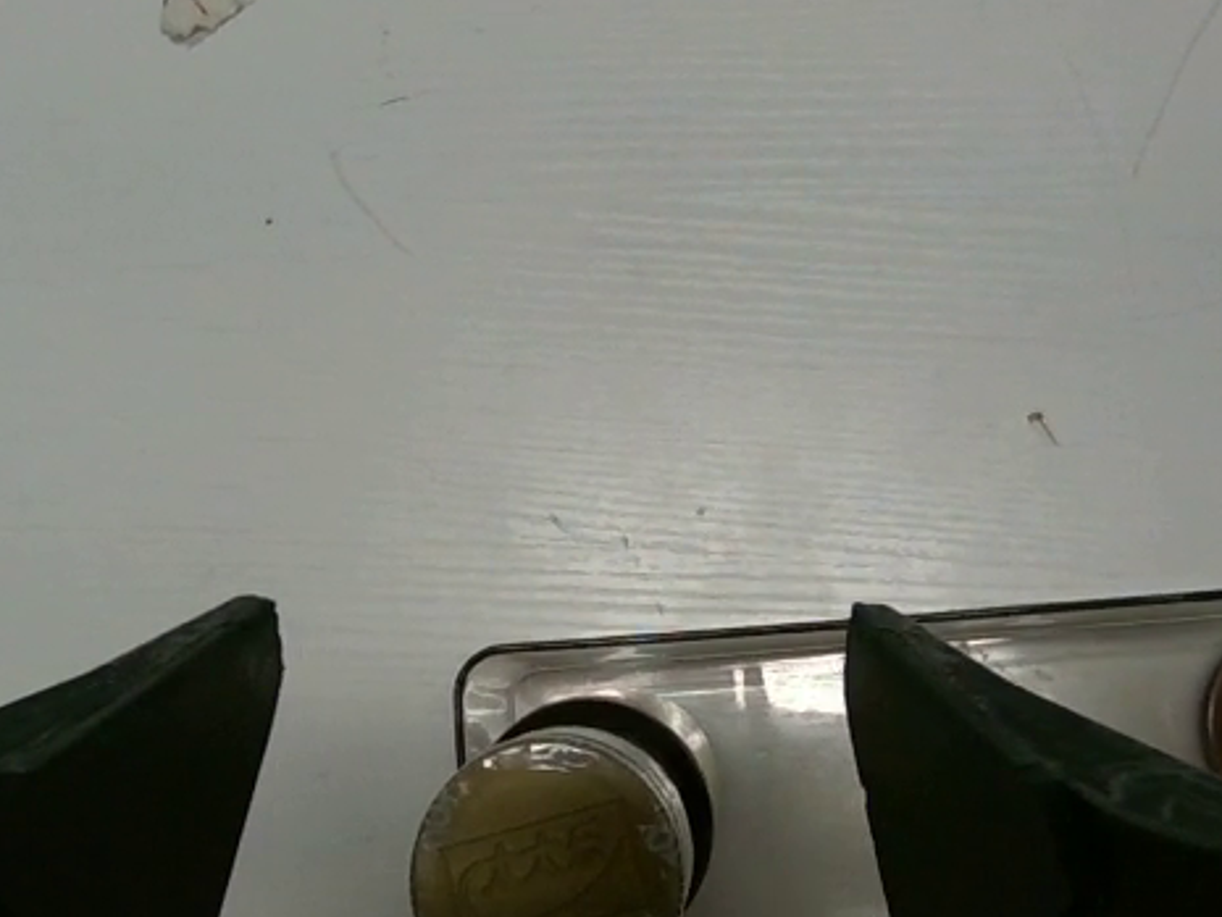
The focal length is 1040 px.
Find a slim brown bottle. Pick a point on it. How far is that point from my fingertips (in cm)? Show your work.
Where the fingertips would meet: at (558, 622), depth ≈ 14.9 cm
Slim brown bottle: at (558, 878), depth ≈ 9.9 cm
Forward = object depth - fingertip depth = 9.9 - 14.9 = -5.0 cm
Right of the fingertips ≈ 0.2 cm
Down from the fingertips ≈ 1.9 cm
Total distance = sqrt(forward^2 + right^2 + down^2) = sqrt((-5.0)^2 + 0.2^2 + 1.9^2) = 5.4 cm
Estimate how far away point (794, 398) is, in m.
0.267
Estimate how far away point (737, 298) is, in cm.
27.3
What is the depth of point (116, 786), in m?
0.101
